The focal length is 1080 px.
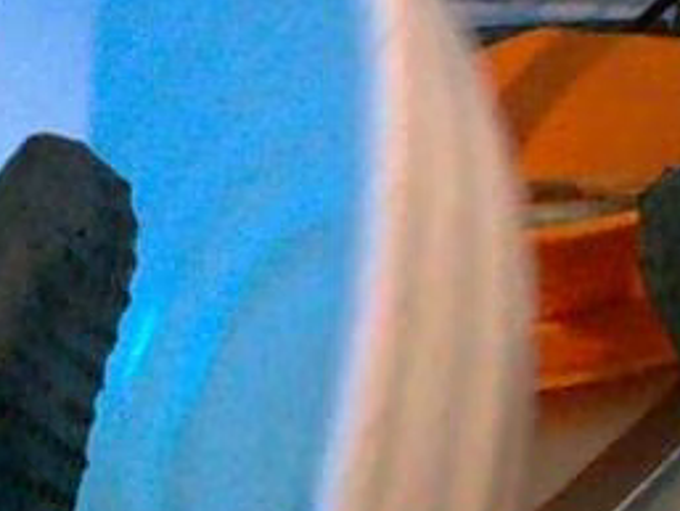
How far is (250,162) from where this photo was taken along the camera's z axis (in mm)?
182

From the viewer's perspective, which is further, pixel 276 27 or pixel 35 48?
pixel 35 48

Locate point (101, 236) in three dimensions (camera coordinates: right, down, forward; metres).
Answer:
(-0.020, -0.002, 0.090)

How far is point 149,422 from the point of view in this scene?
0.633ft

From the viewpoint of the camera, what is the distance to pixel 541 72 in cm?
44.6

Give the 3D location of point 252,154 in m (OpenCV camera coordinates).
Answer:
(-0.015, -0.017, 0.181)

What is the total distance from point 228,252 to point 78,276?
0.11m

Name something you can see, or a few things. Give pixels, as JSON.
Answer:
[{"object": "orange dish", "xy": [670, 149]}]

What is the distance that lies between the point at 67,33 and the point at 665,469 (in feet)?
0.67

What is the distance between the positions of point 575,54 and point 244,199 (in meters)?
0.29

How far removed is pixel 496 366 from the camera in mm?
81

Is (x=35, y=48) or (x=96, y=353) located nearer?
(x=96, y=353)

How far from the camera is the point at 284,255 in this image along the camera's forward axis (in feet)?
0.59

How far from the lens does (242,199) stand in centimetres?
18.5

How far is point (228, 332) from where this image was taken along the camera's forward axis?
0.19 metres

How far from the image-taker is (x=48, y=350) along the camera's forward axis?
0.247ft
